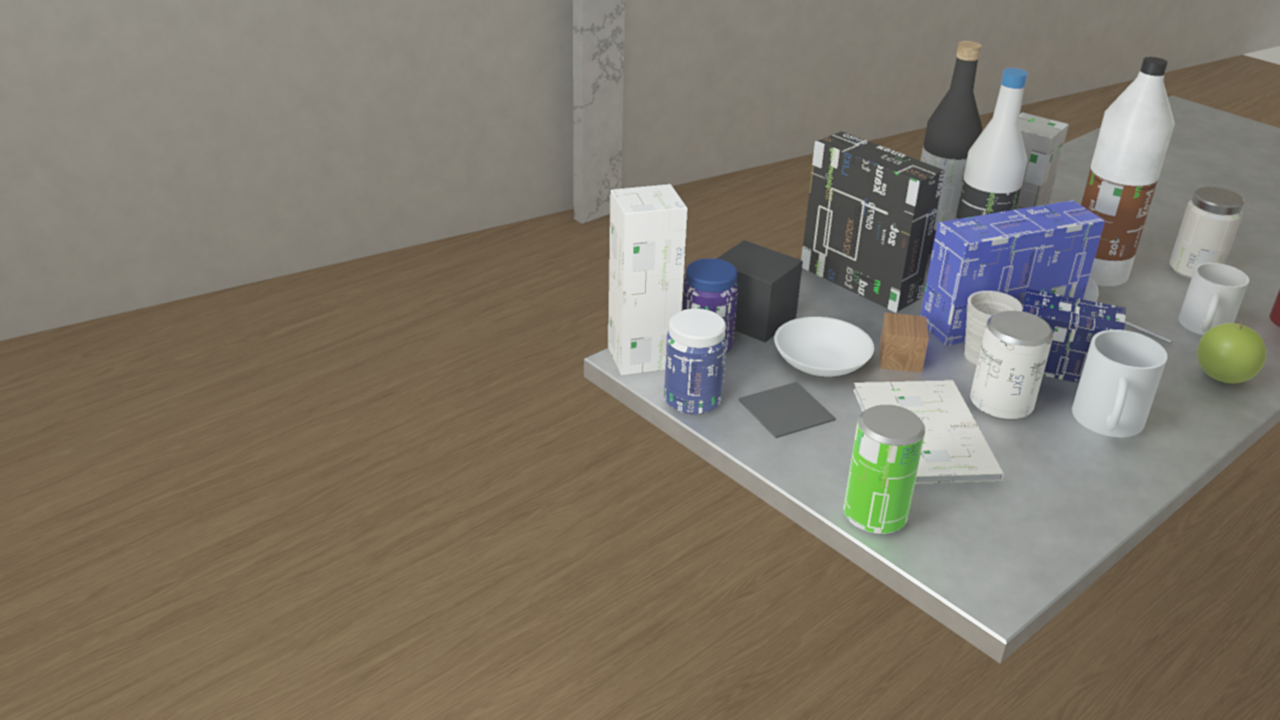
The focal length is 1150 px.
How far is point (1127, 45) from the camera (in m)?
4.887
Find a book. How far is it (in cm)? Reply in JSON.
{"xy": [946, 430], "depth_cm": 131.5}
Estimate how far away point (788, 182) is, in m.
4.033
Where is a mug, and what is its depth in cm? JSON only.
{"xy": [1117, 386], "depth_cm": 129.8}
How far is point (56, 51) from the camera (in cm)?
278.8
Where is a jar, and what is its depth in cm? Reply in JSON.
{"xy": [695, 361], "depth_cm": 129.8}
